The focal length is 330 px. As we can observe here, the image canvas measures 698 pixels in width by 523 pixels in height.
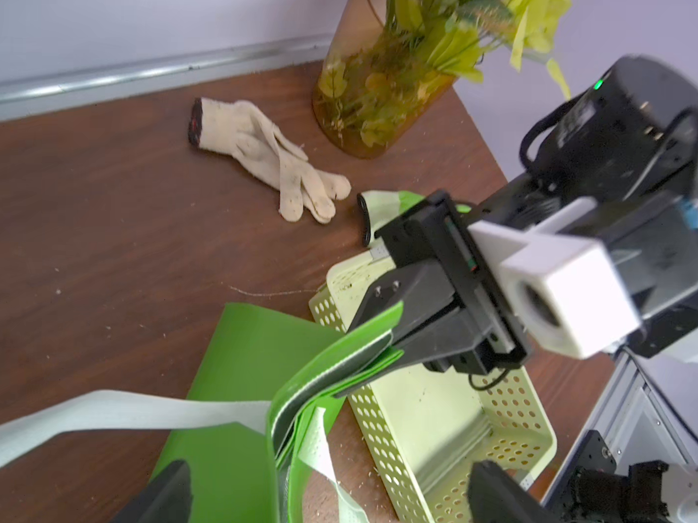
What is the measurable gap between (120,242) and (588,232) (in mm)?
377

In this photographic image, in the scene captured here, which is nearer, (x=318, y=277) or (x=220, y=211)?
(x=220, y=211)

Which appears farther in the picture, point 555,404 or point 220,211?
point 555,404

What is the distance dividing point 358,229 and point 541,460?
13.41 inches

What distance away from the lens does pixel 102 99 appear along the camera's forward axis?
0.359 metres

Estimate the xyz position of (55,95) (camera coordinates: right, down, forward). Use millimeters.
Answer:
(-312, -164, 338)

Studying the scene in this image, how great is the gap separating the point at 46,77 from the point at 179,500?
45.2 cm

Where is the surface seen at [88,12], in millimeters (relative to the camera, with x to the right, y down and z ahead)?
(-257, -229, 319)

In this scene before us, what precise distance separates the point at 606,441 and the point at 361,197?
0.570 metres

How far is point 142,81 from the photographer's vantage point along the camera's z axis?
38.7 centimetres

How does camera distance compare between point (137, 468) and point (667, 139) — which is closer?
point (667, 139)

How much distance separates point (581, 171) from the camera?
0.184 m

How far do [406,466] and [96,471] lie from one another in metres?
0.277

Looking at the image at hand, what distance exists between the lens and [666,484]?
1.364 ft

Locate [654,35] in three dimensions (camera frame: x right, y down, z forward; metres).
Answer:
(0.435, -0.303, 0.524)

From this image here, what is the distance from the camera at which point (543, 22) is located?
324 millimetres

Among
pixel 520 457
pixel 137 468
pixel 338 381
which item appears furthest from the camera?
pixel 520 457

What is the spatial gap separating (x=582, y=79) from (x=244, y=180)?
1.916ft

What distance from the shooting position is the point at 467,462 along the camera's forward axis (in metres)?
0.436

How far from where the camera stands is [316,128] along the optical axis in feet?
1.607

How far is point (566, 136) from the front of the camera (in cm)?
18.8

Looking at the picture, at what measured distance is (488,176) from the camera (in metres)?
0.655

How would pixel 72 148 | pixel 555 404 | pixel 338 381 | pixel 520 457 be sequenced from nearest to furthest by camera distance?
pixel 338 381
pixel 72 148
pixel 520 457
pixel 555 404
